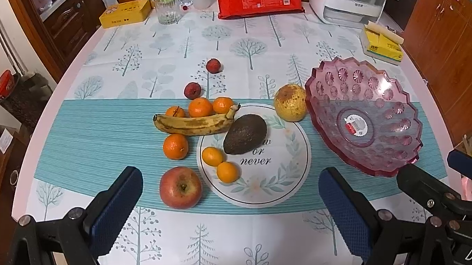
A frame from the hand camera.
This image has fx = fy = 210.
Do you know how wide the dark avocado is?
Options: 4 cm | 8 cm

8 cm

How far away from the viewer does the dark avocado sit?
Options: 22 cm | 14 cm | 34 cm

34 cm

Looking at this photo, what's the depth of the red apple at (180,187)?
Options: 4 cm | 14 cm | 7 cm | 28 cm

28 cm

